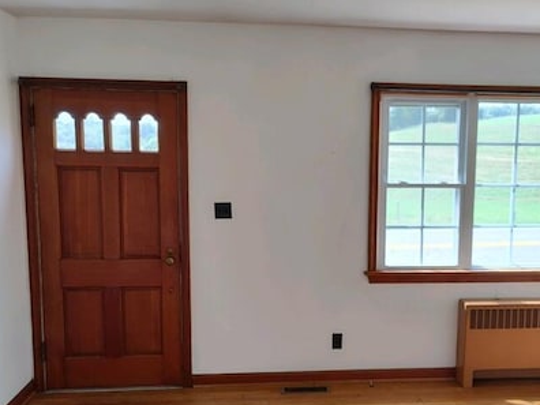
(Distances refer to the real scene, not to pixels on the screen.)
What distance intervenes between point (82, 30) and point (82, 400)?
7.53ft

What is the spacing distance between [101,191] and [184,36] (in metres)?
1.10

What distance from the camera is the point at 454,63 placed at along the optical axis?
3643 mm

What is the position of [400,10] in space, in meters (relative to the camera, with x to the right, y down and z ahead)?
(0.73, -1.07, 3.15)

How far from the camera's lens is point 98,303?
3.76m

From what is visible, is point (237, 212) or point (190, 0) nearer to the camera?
point (190, 0)

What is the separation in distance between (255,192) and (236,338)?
3.27 ft

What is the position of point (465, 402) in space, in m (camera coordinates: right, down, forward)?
(1.25, 1.28, 3.43)

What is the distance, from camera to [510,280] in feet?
12.2

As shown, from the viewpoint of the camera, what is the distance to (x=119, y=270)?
147 inches

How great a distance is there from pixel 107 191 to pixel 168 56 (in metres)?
0.93

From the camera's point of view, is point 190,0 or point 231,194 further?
point 231,194

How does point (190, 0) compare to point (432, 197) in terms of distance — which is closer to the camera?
point (190, 0)

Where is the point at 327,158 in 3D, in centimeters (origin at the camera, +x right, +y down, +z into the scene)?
(38, -28, 370)

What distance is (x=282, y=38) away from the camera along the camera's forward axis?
3632 mm

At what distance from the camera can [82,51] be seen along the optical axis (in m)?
3.63

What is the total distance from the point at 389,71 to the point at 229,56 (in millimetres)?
1021

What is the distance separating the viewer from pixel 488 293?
3750 mm

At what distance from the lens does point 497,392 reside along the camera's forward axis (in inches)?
141

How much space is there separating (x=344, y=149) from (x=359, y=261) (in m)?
0.75

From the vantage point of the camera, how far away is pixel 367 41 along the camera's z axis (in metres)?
3.63
